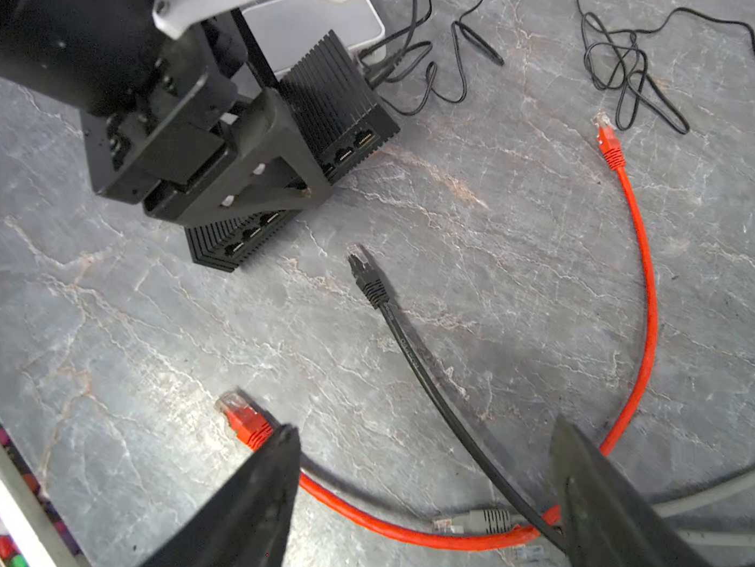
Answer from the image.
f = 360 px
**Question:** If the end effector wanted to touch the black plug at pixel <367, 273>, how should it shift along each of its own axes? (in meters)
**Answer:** 0.035m left, 0.040m down, 0.144m forward

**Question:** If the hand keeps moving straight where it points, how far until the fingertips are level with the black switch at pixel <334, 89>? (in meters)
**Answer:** 0.158m

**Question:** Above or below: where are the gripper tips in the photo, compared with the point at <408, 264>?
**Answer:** Below

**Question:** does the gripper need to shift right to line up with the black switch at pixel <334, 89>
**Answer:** Nope

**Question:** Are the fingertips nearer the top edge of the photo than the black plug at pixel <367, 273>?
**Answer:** Nope

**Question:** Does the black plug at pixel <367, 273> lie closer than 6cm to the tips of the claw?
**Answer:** Nope

